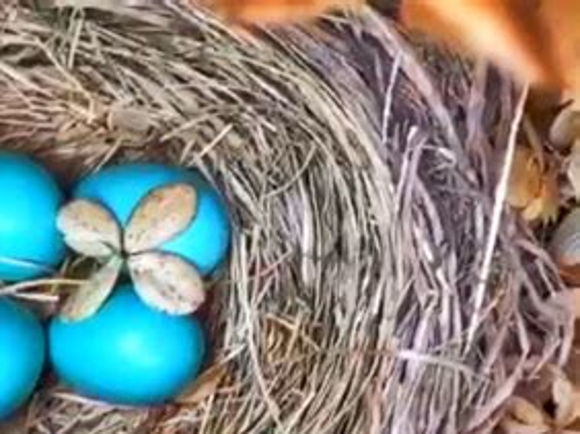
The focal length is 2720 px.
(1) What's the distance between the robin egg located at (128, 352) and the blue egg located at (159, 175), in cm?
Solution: 4
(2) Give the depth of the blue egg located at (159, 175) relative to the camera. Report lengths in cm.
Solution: 51
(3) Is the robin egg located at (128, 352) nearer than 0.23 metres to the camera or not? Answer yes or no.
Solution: no
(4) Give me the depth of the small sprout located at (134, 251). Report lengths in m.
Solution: 0.50
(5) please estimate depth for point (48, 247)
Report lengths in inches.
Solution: 20
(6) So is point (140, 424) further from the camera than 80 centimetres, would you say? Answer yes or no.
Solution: no
